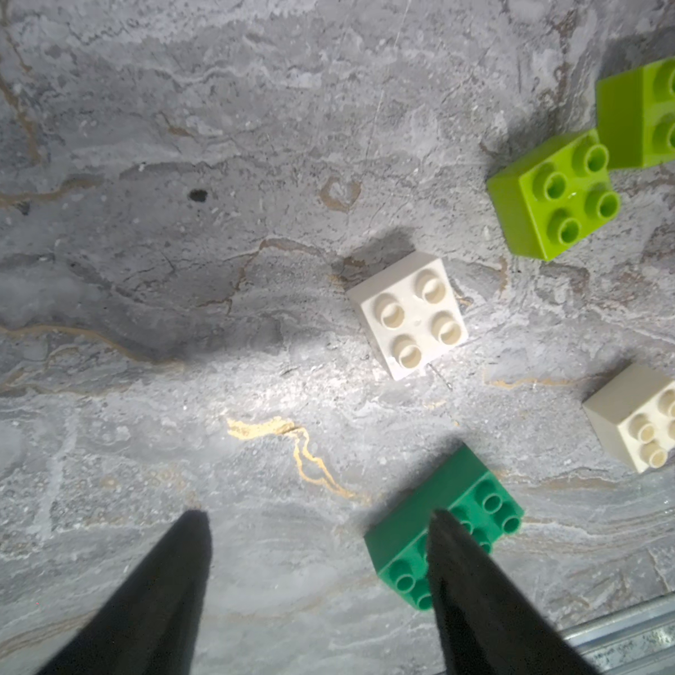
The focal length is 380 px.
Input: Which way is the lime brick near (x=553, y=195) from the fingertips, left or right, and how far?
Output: right 0.079 meters
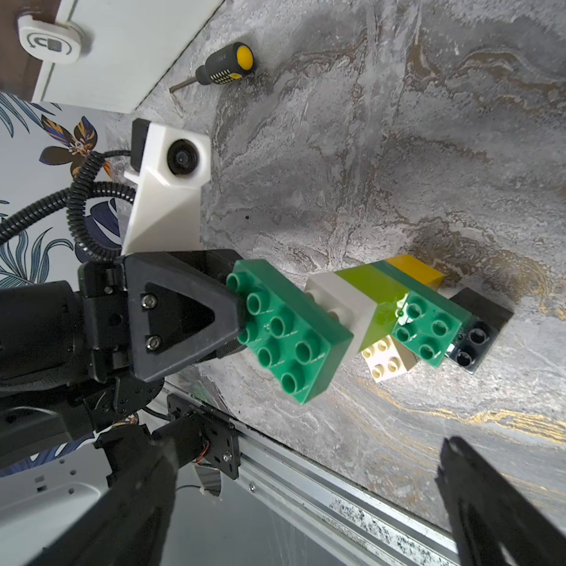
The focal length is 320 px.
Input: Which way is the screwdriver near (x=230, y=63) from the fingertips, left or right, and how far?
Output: left 0.083 meters
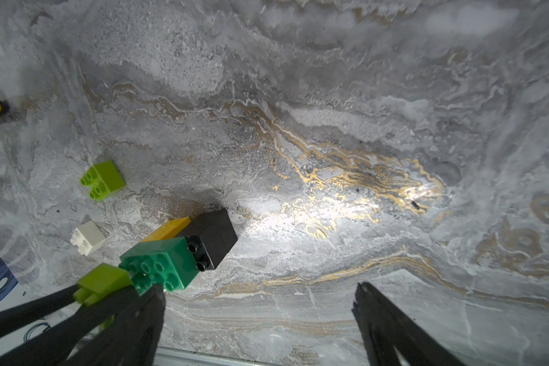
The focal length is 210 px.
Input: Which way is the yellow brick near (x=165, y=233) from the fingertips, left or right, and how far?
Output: left 0.091 meters
